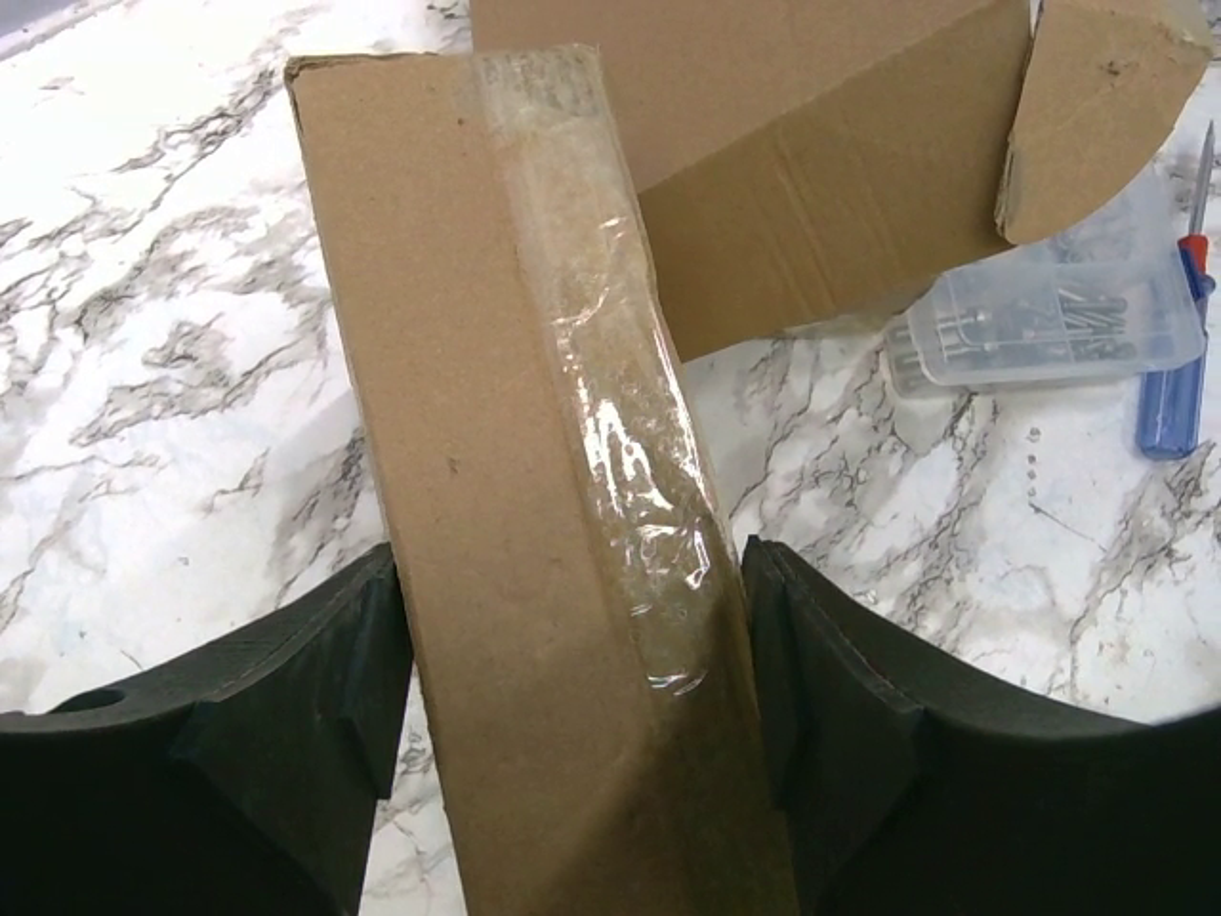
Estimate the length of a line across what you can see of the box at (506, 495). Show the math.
Physical span ~ 5.9 cm
Edge pixels: (388, 521), (699, 453)
Span in pixels = sqrt((699 - 388)**2 + (521 - 453)**2) = 318 px
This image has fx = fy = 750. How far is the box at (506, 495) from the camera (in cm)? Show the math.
Depth = focal length * physical span / span in pixels = 750 * 5.9 / 318 = 13.9 cm
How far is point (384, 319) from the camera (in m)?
0.14
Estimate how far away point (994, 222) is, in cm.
18.9
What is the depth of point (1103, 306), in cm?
33.0
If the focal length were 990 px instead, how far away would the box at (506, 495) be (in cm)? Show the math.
Depth = focal length * physical span / span in pixels = 990 * 5.9 / 318 = 18.4 cm
